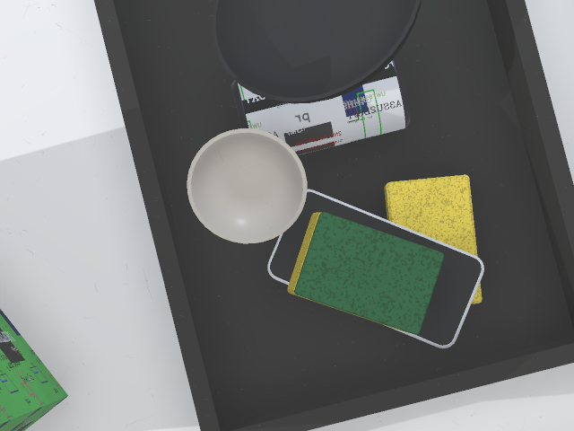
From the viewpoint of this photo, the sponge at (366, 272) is 41.5 inches away.
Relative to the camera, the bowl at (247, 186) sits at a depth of 43.0 inches.
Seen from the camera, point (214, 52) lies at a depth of 45.2 inches.
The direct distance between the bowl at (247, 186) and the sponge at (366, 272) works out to 4.4 inches.
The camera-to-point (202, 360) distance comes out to 41.8 inches.
